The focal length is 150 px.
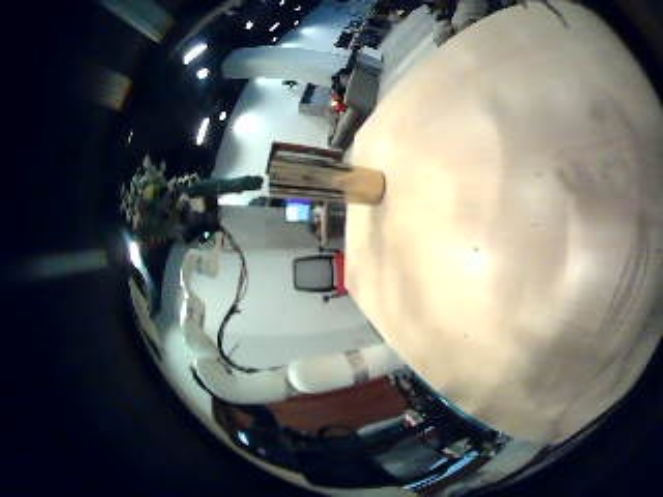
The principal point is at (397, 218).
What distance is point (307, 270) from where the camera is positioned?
1687 millimetres

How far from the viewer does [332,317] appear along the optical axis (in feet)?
5.711

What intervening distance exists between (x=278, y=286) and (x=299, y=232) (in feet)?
2.852

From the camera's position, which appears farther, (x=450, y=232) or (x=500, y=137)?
(x=450, y=232)

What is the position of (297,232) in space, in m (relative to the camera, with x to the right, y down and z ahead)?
(-1.569, 0.220, 2.148)

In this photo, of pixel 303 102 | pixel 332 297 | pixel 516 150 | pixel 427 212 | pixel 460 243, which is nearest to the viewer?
pixel 516 150

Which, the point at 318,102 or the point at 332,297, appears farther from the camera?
the point at 318,102

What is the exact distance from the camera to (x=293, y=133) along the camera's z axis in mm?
3097

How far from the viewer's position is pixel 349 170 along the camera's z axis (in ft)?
1.162

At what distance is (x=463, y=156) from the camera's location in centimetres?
21.1

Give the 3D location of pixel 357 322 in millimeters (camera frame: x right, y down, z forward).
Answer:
(-561, 1416, 1851)

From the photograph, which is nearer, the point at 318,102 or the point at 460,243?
the point at 460,243

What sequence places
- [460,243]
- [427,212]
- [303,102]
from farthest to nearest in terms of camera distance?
[303,102], [427,212], [460,243]

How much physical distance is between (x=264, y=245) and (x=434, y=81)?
2680mm

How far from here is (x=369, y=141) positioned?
534 mm

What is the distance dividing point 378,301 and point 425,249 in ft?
0.832

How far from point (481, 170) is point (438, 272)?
166 mm

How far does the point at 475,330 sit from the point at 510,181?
19.9 cm

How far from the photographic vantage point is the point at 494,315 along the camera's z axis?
6.03 inches

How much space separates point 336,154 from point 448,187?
13.476ft

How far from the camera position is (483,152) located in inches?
7.19

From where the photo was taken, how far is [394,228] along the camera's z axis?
0.356 meters

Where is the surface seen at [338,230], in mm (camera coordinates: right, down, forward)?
(-956, 194, 2396)
